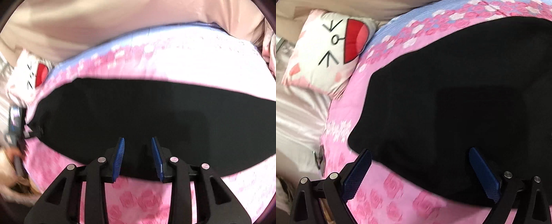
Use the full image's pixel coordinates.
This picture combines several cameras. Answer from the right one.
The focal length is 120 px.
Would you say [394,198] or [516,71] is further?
[394,198]

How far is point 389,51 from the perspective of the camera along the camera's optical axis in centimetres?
29.9

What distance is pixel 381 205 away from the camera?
14.7 centimetres

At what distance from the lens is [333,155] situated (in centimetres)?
30.9

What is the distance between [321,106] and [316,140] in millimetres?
169

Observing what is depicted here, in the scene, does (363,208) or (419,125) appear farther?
(363,208)

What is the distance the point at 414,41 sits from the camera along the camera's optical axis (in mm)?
247

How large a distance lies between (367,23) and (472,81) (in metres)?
0.481

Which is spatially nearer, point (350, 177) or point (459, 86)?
point (350, 177)

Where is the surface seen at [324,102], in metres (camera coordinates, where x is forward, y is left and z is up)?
(0.500, 0.456, 0.050)

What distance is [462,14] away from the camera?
19.2 cm

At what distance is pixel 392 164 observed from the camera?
15.2 centimetres

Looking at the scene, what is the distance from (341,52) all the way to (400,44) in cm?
25.1

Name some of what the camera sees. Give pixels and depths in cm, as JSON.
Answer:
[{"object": "pink floral bedspread", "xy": [398, 200], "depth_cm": 13.6}, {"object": "white cartoon-face pillow", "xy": [327, 54], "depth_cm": 32.2}, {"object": "black pants", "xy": [468, 101], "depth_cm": 11.8}]

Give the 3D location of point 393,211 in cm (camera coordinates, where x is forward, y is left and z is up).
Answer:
(13.3, 3.2, -14.4)

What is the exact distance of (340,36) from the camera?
0.324 meters

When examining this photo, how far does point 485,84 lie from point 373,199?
9.17 inches

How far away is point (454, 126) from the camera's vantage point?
0.394 ft
